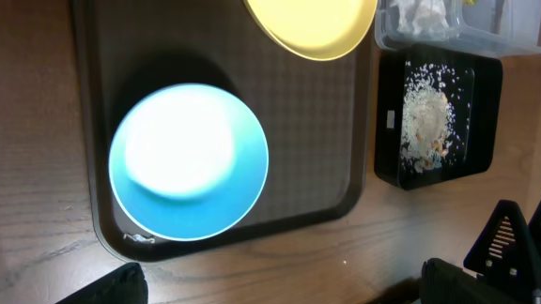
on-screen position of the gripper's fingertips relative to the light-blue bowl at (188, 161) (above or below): Below
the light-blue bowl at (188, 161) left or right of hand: Left
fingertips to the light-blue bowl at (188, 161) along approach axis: 177 millimeters
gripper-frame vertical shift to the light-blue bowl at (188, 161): Down 42 millimeters
